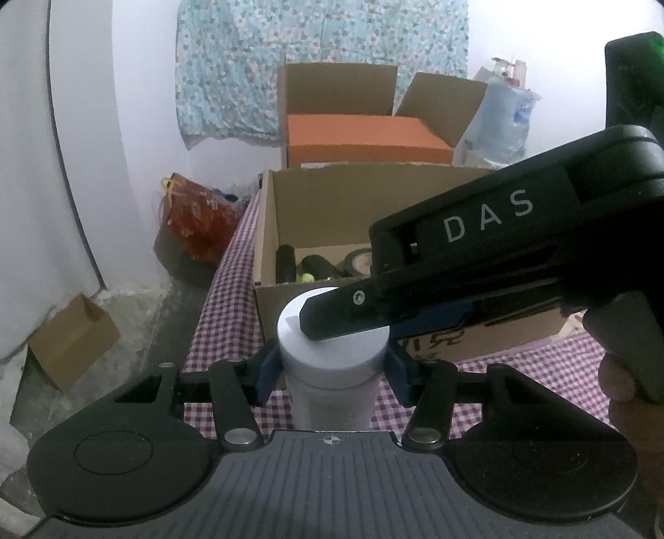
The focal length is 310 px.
A string stretched from pixel x=184, y=78 to pixel x=286, y=512 would measure one hundred fifty centimetres.
From the viewpoint of this photo, pixel x=231, y=197 is one hundred thirty centimetres away.
Between pixel x=333, y=346 and pixel x=107, y=223, the distance is one hundred eight centimetres.
Seen from the camera, pixel x=286, y=512 lies at a depth of four centimetres.
A string stretched from pixel x=191, y=149 to pixel x=231, y=197 would measure thirty-three centimetres.
Checking pixel x=333, y=346 against pixel x=191, y=149, the one with less depth is pixel x=333, y=346.
